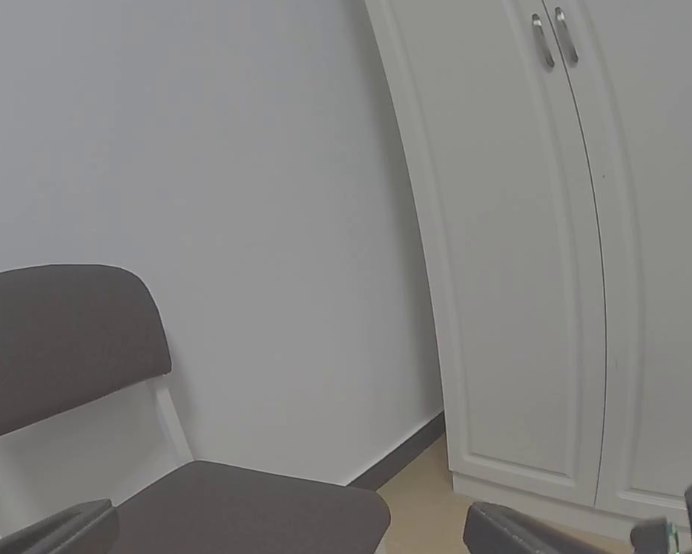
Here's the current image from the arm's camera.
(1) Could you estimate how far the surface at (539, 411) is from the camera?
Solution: 79.2cm
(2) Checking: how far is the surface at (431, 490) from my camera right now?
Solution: 103.6cm
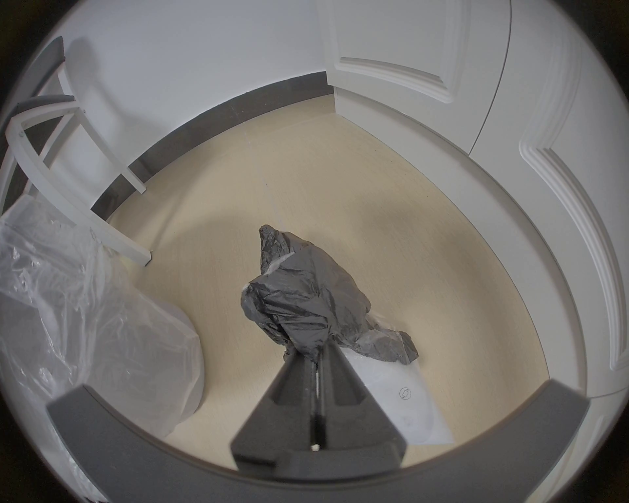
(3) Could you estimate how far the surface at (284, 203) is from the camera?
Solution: 26.9cm
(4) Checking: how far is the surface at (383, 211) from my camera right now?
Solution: 23.7cm
